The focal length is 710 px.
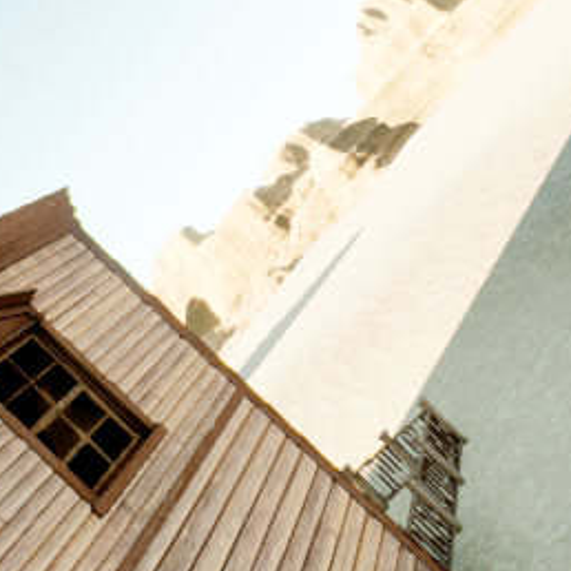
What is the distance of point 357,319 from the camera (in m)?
29.5

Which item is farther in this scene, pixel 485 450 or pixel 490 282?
pixel 490 282

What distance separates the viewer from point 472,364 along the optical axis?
14781 mm

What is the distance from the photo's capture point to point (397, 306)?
24.8 m

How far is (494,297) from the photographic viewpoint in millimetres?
16492

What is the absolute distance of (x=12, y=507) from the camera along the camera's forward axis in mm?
6516

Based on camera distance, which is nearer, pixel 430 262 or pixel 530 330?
pixel 530 330

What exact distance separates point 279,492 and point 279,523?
1.25 ft

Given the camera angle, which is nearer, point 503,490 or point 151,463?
point 151,463

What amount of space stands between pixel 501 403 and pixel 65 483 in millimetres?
7745

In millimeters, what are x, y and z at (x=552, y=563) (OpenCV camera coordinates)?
(2959, 2921, 8455)

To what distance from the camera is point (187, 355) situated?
912 cm

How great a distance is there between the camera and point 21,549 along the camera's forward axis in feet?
20.8

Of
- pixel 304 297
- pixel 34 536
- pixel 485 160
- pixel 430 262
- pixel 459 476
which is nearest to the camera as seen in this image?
pixel 34 536

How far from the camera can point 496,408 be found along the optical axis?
487 inches

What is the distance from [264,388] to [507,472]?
2761 cm

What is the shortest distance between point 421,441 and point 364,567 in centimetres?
305

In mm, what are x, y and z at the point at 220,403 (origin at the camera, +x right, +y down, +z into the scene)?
(-743, 1295, 8956)

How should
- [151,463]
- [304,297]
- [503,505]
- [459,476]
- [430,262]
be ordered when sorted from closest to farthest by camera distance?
[151,463] < [503,505] < [459,476] < [430,262] < [304,297]

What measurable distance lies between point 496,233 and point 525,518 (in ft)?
40.0

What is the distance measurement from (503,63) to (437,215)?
37.4 meters

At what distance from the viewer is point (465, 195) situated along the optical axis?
29.0 metres

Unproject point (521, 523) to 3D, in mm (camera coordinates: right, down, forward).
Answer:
(2965, 2824, 9491)
